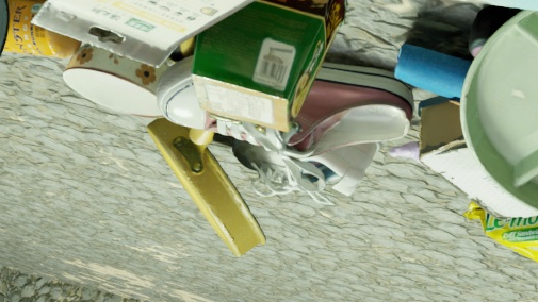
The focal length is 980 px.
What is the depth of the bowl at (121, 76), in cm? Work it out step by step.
Edge pixels: (62, 76), (156, 99)
Actual size: about 9.9 cm
Size in pixels = sqrt((156 - 62)^2 + (99 - 76)^2) = 97 px
Distance from the camera = focal length * actual size / size in pixels = 980 * 9.9 / 97 = 100.0 cm
